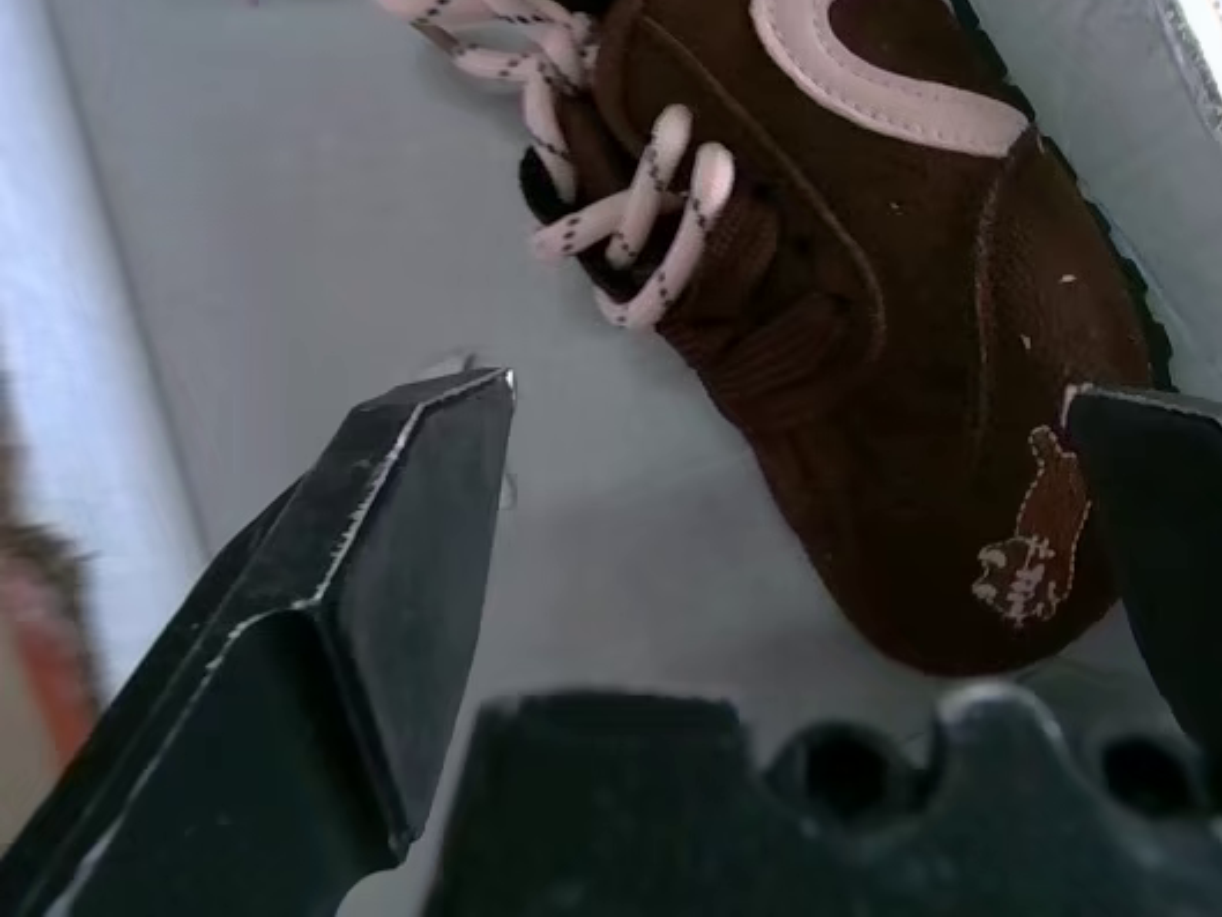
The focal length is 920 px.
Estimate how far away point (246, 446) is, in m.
0.144
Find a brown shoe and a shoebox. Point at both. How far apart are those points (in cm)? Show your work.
Brown shoe: at (881, 271), depth ≈ 13.0 cm
Shoebox: at (264, 213), depth ≈ 15.7 cm
Gap in the image plane ≈ 10.3 cm
Depth gap = 15.7 - 13.0 = 2.7 cm
Straight-line distance = √(gap in the image plane² + depth gap²) = √(10.3² + 2.7²) = 10.6 cm
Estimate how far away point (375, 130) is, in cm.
16.5
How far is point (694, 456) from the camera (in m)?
0.159
